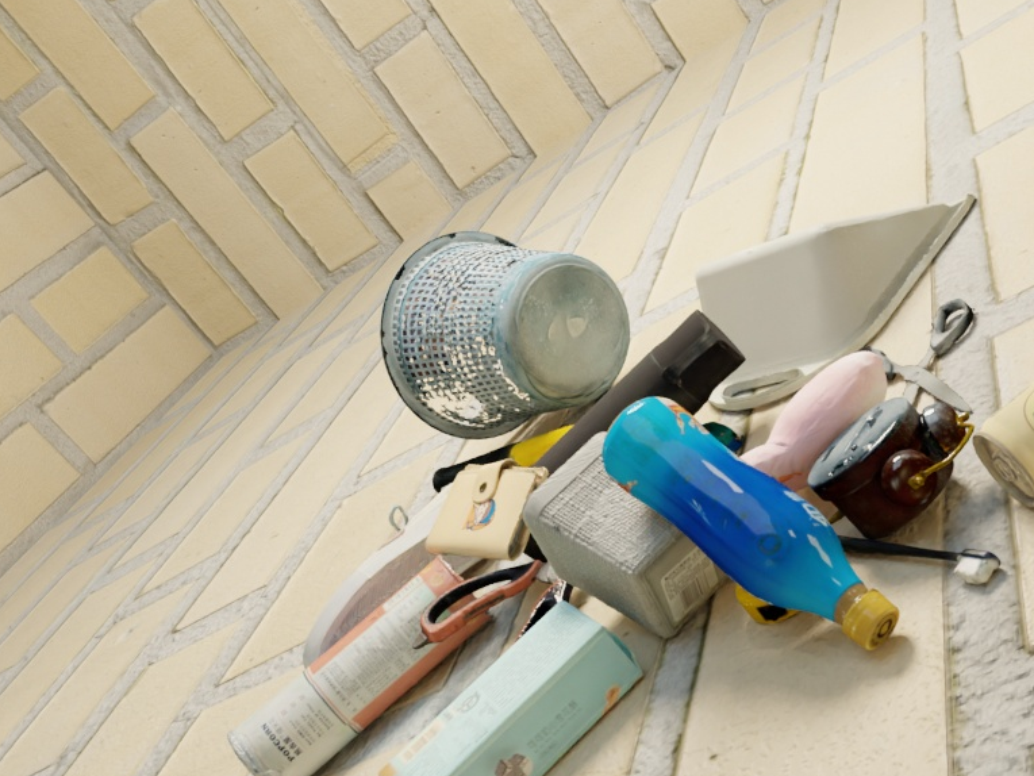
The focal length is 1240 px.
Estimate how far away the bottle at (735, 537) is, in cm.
74.7
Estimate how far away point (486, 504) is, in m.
1.005
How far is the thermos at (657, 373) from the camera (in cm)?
102.3
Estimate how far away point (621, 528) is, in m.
0.810
